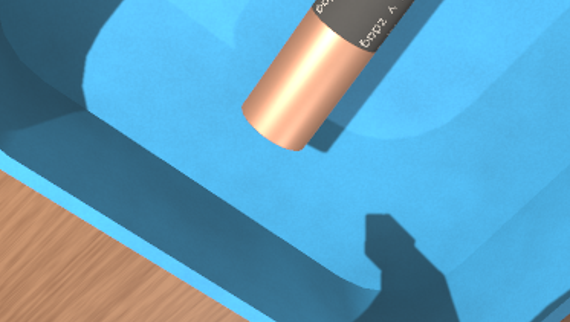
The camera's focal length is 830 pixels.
A straight line from the tray at (460, 118) to the battery at (347, 22) would be 5.7 cm long.
In camera coordinates, the tray at (460, 118) has a depth of 24.5 cm.
How much farther pixel (161, 144) is than the battery at (347, 22) from the camera: 3.7 cm.
Comparing pixel (289, 132) with pixel (45, 287), the nearer to the camera is pixel (289, 132).
The estimated depth of pixel (439, 238) from the camera is 26.5 cm.
The distance from the camera to pixel (231, 223) is 24.6 cm.
From the lens, pixel (19, 315) is about 27.4 cm away.
